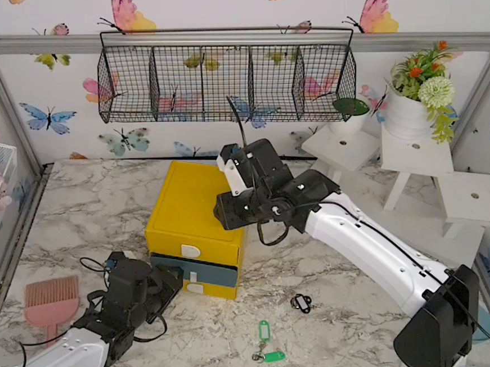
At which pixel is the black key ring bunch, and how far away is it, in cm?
(301, 302), 96.3 cm
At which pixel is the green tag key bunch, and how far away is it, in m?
(265, 327), 0.928 m
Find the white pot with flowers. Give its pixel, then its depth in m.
(421, 103), 0.864 m
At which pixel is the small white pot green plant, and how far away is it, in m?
(350, 112), 1.041 m
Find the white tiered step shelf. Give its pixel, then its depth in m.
(449, 212), 0.929 m
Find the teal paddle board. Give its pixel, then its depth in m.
(489, 325), 0.932 m
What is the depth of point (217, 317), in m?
0.95
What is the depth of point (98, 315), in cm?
69.0
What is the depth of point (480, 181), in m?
0.98
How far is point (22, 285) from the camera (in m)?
0.99
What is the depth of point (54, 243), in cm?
108.2
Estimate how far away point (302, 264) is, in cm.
103.4
